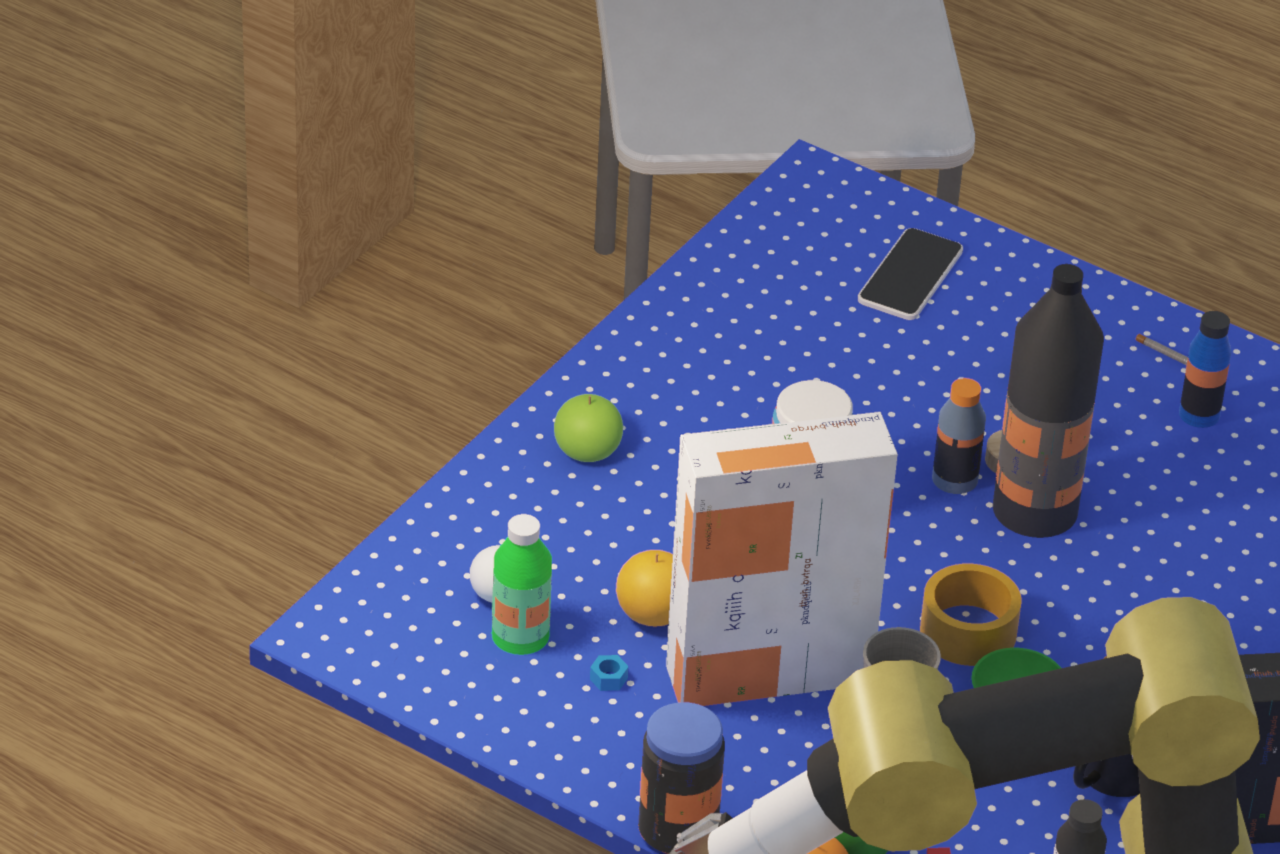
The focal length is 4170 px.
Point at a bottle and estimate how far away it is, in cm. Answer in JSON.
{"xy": [521, 589], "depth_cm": 402.7}
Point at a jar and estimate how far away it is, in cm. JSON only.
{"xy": [679, 772], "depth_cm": 381.3}
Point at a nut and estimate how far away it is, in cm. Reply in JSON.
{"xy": [609, 666], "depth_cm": 406.7}
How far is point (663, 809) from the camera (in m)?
3.850
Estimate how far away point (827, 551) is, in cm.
393.9
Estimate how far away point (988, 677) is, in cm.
407.4
